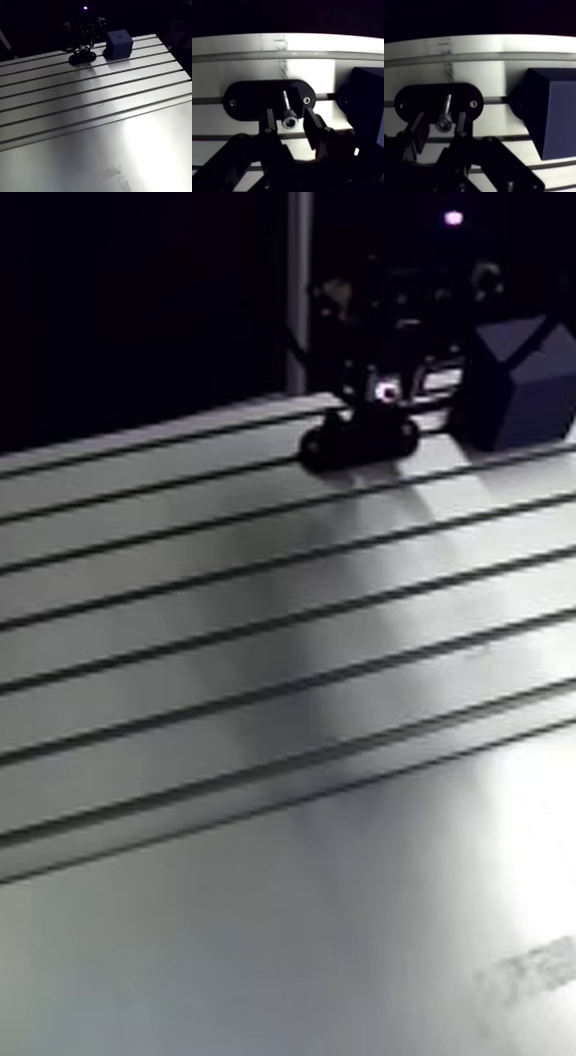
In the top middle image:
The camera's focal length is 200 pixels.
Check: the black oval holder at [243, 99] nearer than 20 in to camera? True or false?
True.
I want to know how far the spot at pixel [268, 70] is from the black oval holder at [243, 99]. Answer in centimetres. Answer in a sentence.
A straight line from the spot at pixel [268, 70] to the black oval holder at [243, 99] would be 4.2 cm long.
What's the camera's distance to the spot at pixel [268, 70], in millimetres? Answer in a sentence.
In camera coordinates, the spot at pixel [268, 70] has a depth of 214 mm.
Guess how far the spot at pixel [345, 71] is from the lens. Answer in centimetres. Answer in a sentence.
The spot at pixel [345, 71] lies at roughly 22.9 cm from the camera.
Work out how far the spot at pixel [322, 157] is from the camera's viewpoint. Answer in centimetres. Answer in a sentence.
The spot at pixel [322, 157] is at a depth of 12.1 cm.
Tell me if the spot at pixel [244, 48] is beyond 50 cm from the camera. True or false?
False.
